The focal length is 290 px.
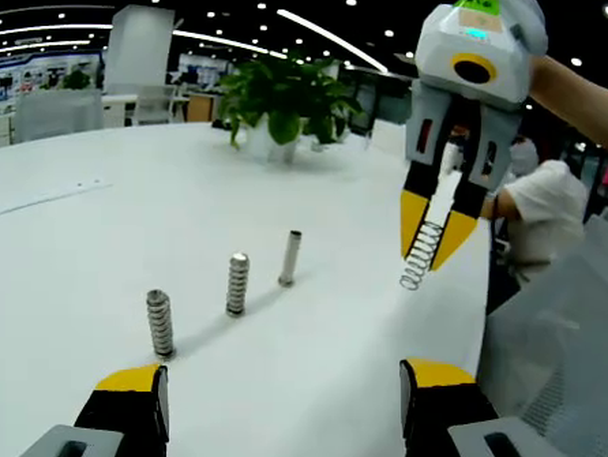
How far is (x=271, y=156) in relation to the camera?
0.733m

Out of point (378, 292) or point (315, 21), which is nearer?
point (378, 292)

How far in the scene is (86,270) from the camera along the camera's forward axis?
0.231m

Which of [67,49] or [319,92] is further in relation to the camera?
[67,49]

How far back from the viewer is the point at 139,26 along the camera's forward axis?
3.604 meters

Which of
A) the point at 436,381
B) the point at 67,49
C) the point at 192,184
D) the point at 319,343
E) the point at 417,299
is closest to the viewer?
the point at 436,381

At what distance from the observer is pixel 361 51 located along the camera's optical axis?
5341mm

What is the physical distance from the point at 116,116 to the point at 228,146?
2069 millimetres

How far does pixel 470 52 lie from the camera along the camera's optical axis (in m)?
0.117

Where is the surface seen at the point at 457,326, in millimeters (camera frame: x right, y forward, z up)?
(177, 284, -110)

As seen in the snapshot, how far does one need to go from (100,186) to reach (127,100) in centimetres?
247.2

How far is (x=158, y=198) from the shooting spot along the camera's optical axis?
411 mm

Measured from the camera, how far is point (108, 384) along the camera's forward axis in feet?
0.240

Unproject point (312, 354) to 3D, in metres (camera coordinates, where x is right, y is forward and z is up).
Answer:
(0.009, 0.220, -0.101)

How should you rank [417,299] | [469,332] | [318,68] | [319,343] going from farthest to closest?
[318,68] → [417,299] → [469,332] → [319,343]

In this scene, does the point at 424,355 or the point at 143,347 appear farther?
the point at 424,355

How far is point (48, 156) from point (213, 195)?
501mm

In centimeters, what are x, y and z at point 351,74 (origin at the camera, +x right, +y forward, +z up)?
(108.2, 564.7, 335.0)

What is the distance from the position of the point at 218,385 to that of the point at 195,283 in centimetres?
11.7

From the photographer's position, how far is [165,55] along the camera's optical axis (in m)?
4.229

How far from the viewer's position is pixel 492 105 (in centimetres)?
15.9

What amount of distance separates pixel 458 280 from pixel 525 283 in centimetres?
66.4

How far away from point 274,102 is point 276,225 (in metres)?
0.357
